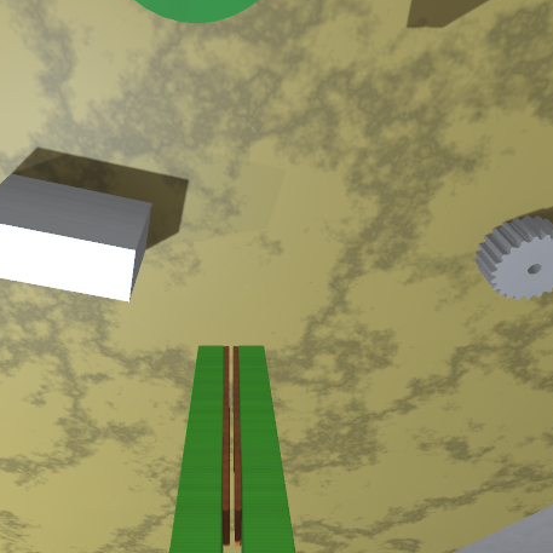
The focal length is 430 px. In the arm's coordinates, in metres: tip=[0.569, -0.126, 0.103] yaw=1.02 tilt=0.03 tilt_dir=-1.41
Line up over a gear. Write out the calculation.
Gear: pixel (526, 258)
Where the gripper would land: (235, 136)
Offset right in the picture ≈ 0.177 m
Offset up in the picture ≈ -0.068 m
Picture right, in the arm's axes = (cos(yaw), sin(yaw)) = (cos(1.02), sin(1.02)) = (0.523, 0.852)
Picture up, in the arm's axes = (-sin(yaw), cos(yaw)) = (-0.852, 0.523)
Move = offset right × picture right + offset up × picture up = 0.177 × (0.523, 0.852) + (-0.068) × (-0.852, 0.523) = (0.151, 0.115) m
Target = tip + move = (0.569, -0.126) + (0.151, 0.115) = (0.720, -0.011) m
Distance to move = √(0.151² + 0.115²) = 0.190 m
Lined up to begin with (within 0.02 m)? 0.190 ≥ 0.02, so no
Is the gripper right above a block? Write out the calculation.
Block: pixel (59, 237)
Where the gripper would land: (235, 136)
Offset right in the picture ≈ -0.093 m
Offset up in the picture ≈ -0.035 m
Picture right, in the arm's axes = (cos(yaw), sin(yaw)) = (cos(1.02), sin(1.02)) = (0.523, 0.852)
Picture up, in the arm's axes = (-sin(yaw), cos(yaw)) = (-0.852, 0.523)
Move = offset right × picture right + offset up × picture up = -0.093 × (0.523, 0.852) + (-0.035) × (-0.852, 0.523) = (-0.019, -0.098) m
Target = tip + move = (0.569, -0.126) + (-0.019, -0.098) = (0.550, -0.224) m
Distance to move = √((-0.019)² + (-0.098)²) = 0.100 m
Lined up (within 0.02 m)? 0.100 ≥ 0.02, so no
